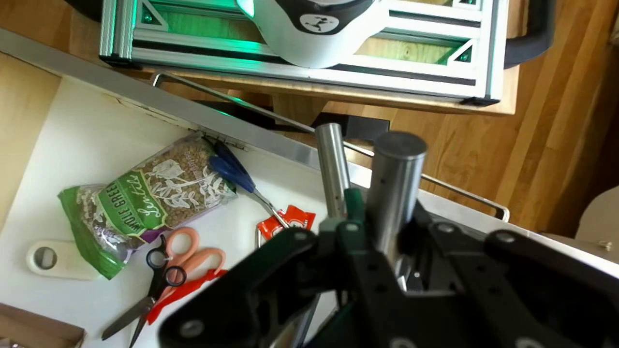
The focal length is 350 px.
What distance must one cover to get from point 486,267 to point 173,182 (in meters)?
0.411

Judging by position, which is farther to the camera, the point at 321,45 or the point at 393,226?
the point at 321,45

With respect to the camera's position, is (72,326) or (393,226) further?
(72,326)

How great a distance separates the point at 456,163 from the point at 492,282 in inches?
57.35

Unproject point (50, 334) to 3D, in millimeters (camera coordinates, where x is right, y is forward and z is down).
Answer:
(-341, 464, 208)

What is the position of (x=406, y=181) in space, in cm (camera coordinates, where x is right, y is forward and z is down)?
(3.4, 12.7, 0.2)

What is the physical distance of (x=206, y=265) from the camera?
19.63 inches

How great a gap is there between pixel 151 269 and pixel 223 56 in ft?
0.995

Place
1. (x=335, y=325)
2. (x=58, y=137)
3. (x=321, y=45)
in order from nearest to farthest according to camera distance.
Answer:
(x=335, y=325), (x=321, y=45), (x=58, y=137)

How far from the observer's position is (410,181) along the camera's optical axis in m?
0.128

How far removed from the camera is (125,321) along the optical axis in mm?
488

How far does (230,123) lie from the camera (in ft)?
1.136

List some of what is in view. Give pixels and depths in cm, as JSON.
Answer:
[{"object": "lentil bag", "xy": [154, 193], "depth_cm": 44.0}, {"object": "drawer", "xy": [90, 130], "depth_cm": 47.7}]

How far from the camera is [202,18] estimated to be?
1.456 ft

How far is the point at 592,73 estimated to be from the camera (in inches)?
58.62

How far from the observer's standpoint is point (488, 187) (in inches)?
57.55

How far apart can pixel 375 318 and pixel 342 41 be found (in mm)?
367

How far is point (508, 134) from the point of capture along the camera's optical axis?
4.805ft
